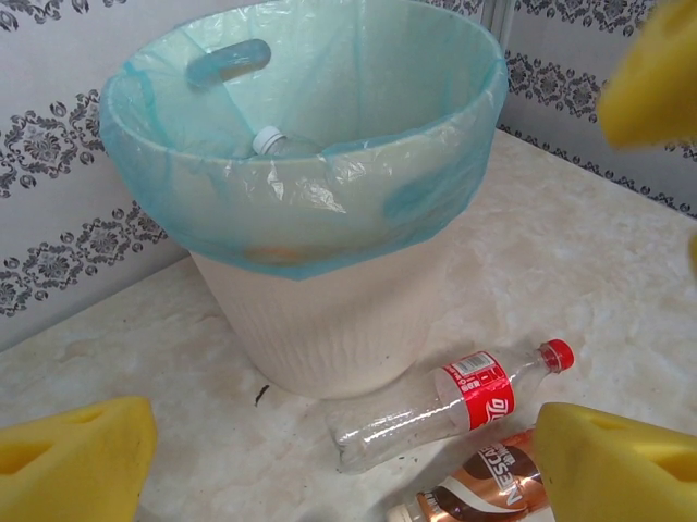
Prompt: Quick question: the bin at <328, 314> or the red-labelled bottle at <459, 399>, which is closer to the gripper's fingertips?
Response: The bin

Prompt: Is the white-capped bottle at <272, 138> at a distance of at most 7.8 inches from the gripper's fingertips, in a straight line?
Response: No

